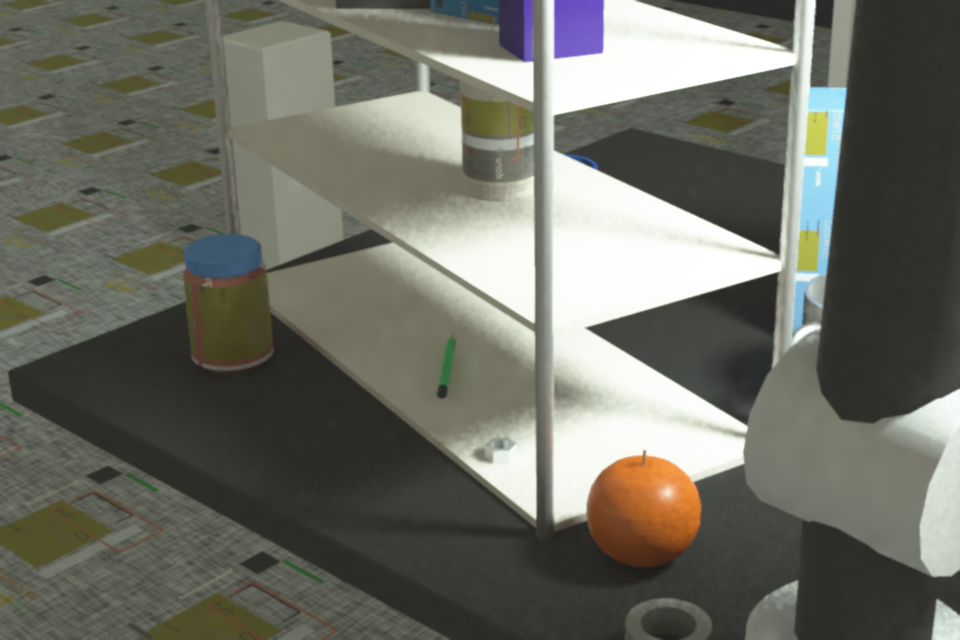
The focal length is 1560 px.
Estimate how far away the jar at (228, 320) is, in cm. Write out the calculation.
True size ≈ 11.1 cm
Edge pixels: (221, 234), (233, 373)
Size in the image = √((233 − 221)² + (373 − 234)²) = 140 px
Depth = focal length × true size ÷ size in the image = 1560 × 11.1 ÷ 140 = 123.7 cm
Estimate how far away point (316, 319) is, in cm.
130.9
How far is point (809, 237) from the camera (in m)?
1.224
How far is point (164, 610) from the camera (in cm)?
197.4
